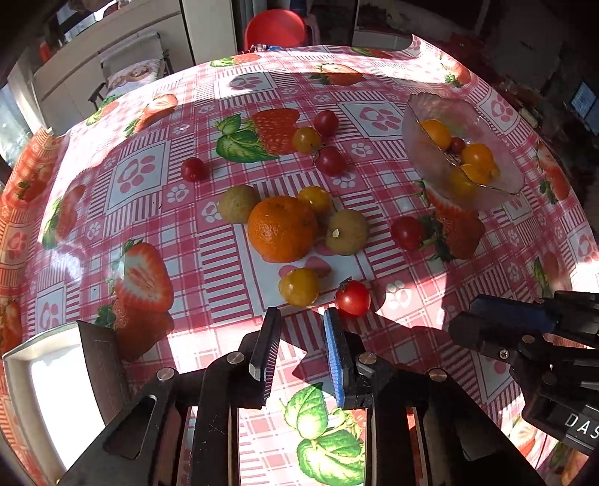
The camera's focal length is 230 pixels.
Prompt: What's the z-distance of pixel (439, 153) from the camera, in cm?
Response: 13 cm

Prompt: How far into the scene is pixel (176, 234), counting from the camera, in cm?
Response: 15 cm

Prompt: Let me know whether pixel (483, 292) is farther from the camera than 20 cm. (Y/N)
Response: N

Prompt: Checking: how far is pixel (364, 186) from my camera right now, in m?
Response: 0.17 m

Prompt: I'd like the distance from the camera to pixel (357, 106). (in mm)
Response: 213 mm

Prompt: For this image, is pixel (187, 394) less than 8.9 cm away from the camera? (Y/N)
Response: Y

